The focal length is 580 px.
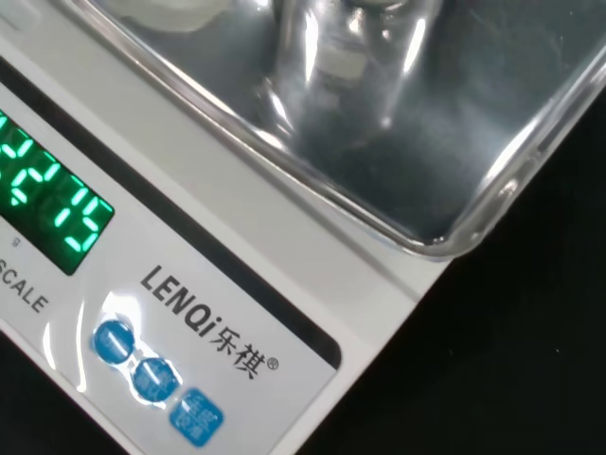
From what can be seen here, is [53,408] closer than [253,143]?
No

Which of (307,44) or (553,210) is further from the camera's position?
(553,210)

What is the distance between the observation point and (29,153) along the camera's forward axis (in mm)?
172

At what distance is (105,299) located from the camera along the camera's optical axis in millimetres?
167

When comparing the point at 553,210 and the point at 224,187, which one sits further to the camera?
the point at 553,210

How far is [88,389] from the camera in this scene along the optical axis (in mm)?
169

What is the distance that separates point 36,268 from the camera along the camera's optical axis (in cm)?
17.3

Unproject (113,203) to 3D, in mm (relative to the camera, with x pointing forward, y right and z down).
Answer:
(166, -55, -7)

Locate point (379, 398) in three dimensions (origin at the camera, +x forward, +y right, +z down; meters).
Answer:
(0.208, 0.026, 0.061)

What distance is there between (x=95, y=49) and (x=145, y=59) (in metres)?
0.027

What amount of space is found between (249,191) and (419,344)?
95mm

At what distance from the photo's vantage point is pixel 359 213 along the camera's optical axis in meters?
0.139

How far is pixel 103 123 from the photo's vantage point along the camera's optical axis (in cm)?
16.6

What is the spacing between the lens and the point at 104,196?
167 millimetres

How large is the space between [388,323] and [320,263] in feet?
0.079

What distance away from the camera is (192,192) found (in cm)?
16.2

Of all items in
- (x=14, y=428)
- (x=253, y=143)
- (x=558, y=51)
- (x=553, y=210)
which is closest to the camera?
(x=253, y=143)

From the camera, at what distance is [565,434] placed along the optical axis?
0.208m

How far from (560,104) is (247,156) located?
0.086m

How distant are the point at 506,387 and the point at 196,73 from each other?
0.501 ft

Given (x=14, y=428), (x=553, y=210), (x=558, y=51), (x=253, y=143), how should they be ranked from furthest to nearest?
1. (x=553, y=210)
2. (x=14, y=428)
3. (x=558, y=51)
4. (x=253, y=143)

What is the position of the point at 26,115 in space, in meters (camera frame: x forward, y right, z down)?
(0.172, -0.082, -0.033)

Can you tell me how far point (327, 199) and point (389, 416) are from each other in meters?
0.103
